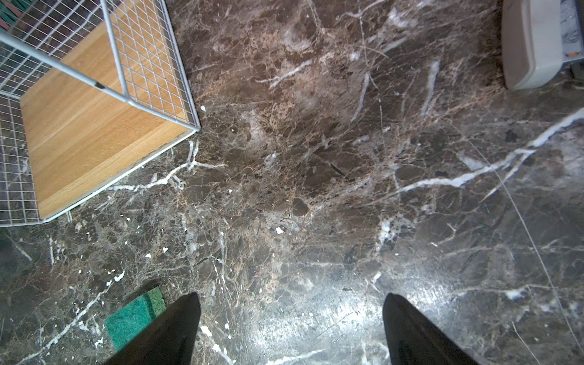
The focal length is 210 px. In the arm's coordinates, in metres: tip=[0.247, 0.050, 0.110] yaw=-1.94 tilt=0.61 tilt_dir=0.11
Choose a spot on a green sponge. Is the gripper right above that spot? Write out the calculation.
Green sponge: at (132, 318)
Where the gripper would land: (324, 252)
Gap right in the picture: about -0.216 m
Gap up in the picture: about -0.081 m
Picture right, in the arm's axes = (cos(yaw), sin(yaw)) = (cos(-1.94), sin(-1.94)) = (-0.361, -0.933)
Picture up, in the arm's axes = (-sin(yaw), cos(yaw)) = (0.933, -0.361)
Move = gap right * picture right + gap up * picture up = -0.216 * (-0.361, -0.933) + (-0.081) * (0.933, -0.361) = (0.002, 0.231) m
Target = tip + move = (0.247, 0.050) + (0.002, 0.231) = (0.249, 0.281) m
Length of the move = sqrt(0.002^2 + 0.231^2) = 0.231 m
Lined up (within 0.02 m)? 0.231 >= 0.02, so no
